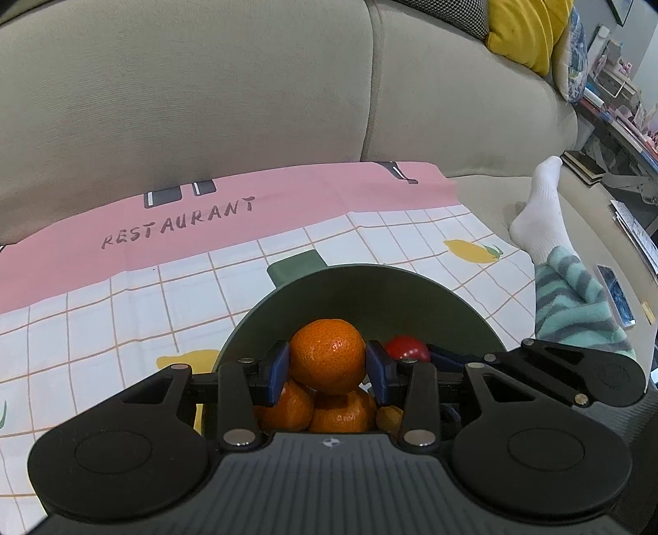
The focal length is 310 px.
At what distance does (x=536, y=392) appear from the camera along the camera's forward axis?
0.227 feet

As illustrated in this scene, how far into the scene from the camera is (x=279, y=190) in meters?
0.332

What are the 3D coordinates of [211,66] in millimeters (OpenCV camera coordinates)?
(-131, -231, 263)

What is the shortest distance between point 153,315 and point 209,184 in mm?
172

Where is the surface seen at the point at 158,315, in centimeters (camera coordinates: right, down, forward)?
(-13.6, 3.2, 21.4)

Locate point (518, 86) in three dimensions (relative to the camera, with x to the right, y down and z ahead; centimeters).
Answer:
(43.1, -43.0, 50.5)

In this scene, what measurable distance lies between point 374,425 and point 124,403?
153 millimetres

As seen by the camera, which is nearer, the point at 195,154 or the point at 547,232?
the point at 195,154

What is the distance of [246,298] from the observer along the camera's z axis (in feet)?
0.806

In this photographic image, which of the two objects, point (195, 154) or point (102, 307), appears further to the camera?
point (195, 154)

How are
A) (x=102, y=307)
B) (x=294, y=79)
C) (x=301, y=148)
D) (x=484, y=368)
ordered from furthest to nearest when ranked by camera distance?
(x=301, y=148) → (x=294, y=79) → (x=102, y=307) → (x=484, y=368)

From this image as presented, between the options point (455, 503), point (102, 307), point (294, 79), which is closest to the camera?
point (455, 503)

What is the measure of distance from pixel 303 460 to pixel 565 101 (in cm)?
110.7

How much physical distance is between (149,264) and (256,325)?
157mm

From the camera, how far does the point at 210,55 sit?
0.256m

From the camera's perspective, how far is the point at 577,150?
0.827m

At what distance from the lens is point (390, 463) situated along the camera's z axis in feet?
0.173

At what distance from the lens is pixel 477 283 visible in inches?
12.68

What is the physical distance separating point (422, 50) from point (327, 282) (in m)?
0.432

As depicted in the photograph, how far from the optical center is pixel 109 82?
0.690 ft

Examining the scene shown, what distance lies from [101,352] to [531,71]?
3.234 feet

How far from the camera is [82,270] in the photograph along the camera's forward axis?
0.217 metres

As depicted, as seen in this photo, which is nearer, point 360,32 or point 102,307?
point 102,307
